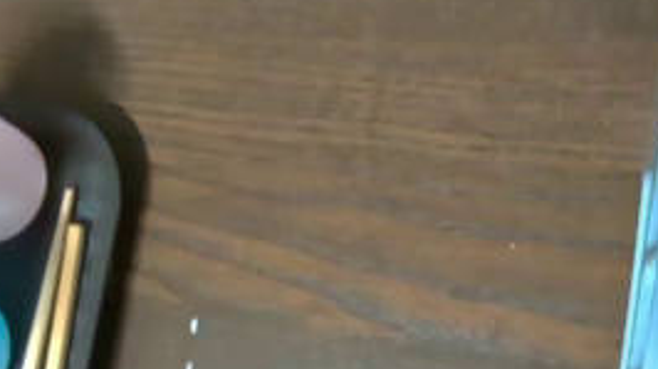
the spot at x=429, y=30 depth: 35.3cm
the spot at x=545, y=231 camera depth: 31.8cm
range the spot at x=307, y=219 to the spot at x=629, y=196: 13.3cm
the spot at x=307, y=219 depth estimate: 35.3cm
